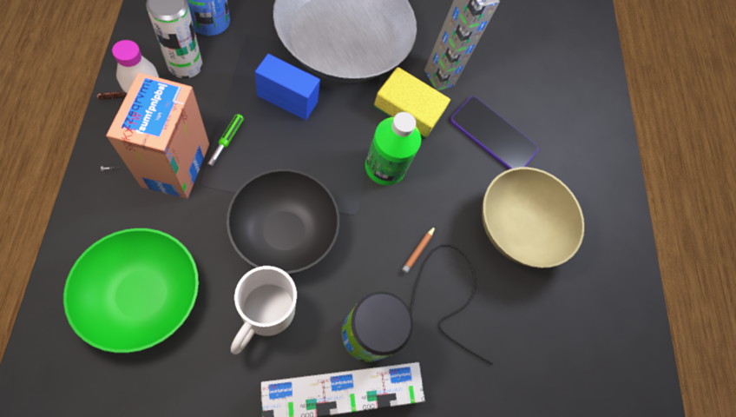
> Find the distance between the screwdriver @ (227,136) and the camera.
71.5 centimetres.
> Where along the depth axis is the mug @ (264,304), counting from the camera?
64.5 centimetres.
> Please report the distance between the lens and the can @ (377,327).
55.2 centimetres.
